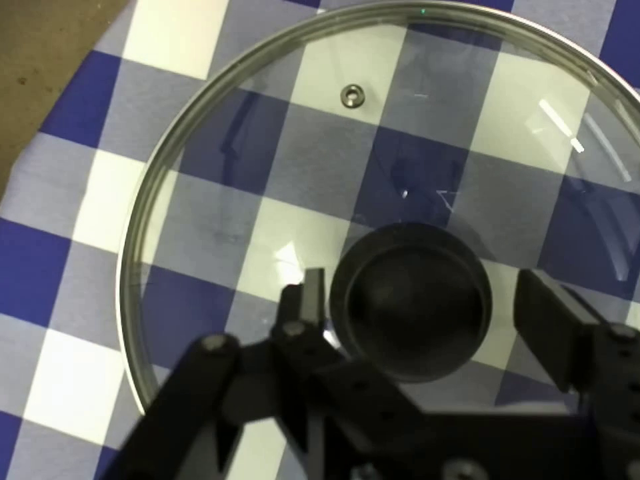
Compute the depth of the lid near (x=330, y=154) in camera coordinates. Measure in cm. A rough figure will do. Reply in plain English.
The lid near (x=330, y=154) appears at a camera distance of 21 centimeters.
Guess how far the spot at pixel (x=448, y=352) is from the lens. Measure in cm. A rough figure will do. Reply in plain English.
Measured from the camera, the spot at pixel (x=448, y=352) is 16 centimeters away.
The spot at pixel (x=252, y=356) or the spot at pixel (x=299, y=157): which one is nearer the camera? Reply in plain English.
Checking the spot at pixel (x=252, y=356) against the spot at pixel (x=299, y=157), the one with less depth is the spot at pixel (x=252, y=356).
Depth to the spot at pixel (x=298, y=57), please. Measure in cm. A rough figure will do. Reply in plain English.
From where the picture was taken, the spot at pixel (x=298, y=57) is about 21 centimeters away.
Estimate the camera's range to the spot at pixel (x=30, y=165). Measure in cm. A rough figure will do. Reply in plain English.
The camera depth at the spot at pixel (x=30, y=165) is 23 centimeters.
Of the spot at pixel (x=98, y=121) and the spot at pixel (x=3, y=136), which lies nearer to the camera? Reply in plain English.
Of the spot at pixel (x=98, y=121) and the spot at pixel (x=3, y=136), the shallower in depth is the spot at pixel (x=98, y=121).
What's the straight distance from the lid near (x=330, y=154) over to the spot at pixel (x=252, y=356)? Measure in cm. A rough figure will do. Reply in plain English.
Between the lid near (x=330, y=154) and the spot at pixel (x=252, y=356), the distance is 12 centimeters.
